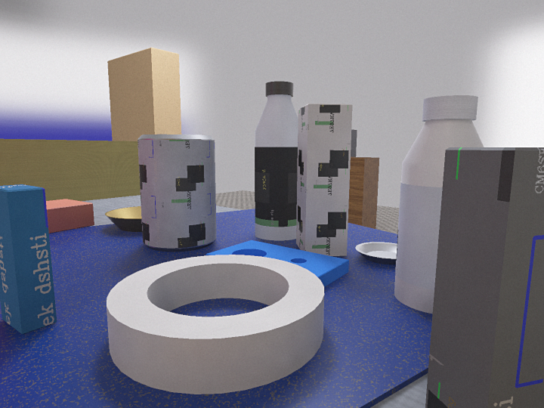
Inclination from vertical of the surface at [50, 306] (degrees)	0°
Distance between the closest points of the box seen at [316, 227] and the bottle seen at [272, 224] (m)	0.017 m
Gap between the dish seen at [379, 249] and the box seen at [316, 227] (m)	0.008 m
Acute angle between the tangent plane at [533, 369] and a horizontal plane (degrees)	90°
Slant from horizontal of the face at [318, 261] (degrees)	0°
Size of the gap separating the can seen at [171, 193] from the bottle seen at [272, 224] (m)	0.045 m
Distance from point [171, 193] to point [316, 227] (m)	0.135 m
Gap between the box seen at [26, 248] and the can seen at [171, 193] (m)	0.128 m
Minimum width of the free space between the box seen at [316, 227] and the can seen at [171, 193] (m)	0.083 m
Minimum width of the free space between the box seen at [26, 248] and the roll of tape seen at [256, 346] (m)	0.036 m
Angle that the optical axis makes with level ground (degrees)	9°
